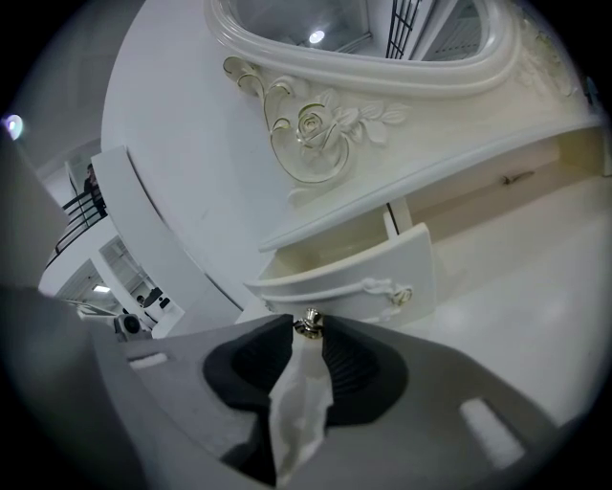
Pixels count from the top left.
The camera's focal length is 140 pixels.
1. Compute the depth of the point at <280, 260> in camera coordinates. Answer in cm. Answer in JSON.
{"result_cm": 18.1}
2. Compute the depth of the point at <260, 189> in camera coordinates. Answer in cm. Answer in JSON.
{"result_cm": 32.0}
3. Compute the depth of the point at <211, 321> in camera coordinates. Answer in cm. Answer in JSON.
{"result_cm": 71.6}
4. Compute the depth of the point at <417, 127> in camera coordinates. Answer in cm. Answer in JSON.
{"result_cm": 13.4}
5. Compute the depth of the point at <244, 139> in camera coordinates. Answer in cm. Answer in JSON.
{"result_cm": 26.1}
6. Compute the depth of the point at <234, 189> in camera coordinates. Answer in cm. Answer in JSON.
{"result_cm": 34.5}
